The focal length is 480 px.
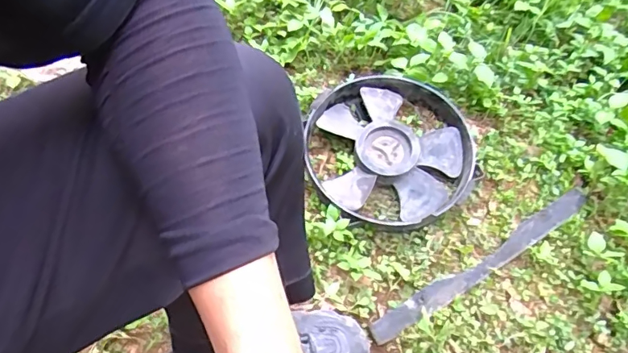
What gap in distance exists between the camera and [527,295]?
2.509 feet

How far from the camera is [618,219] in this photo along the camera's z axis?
78.6cm

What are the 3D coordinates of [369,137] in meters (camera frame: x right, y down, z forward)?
(0.098, -0.069, 0.850)

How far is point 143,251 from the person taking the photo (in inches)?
14.26

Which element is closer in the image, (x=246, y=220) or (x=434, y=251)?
(x=246, y=220)

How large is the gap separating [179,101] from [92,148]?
0.09 metres

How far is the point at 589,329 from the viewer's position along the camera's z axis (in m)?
0.74

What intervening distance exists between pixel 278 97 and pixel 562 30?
30.74 inches

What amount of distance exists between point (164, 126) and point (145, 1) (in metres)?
0.07

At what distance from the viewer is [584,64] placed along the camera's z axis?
35.30 inches

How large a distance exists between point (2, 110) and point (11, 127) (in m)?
0.02

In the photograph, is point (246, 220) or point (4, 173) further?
point (4, 173)

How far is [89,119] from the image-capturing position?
0.31m

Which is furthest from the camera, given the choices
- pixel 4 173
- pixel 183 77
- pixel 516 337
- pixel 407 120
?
pixel 407 120

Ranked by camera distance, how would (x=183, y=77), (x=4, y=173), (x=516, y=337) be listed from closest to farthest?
(x=183, y=77)
(x=4, y=173)
(x=516, y=337)

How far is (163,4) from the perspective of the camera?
0.25m

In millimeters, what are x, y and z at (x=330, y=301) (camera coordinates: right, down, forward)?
(26, 200, 765)

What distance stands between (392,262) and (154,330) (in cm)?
38.7

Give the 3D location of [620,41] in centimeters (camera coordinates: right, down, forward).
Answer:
(56.6, -24.9, 88.5)

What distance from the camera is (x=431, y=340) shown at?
720mm

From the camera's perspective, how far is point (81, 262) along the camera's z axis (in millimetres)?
340

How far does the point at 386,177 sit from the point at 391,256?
0.14 metres

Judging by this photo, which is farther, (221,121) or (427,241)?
(427,241)
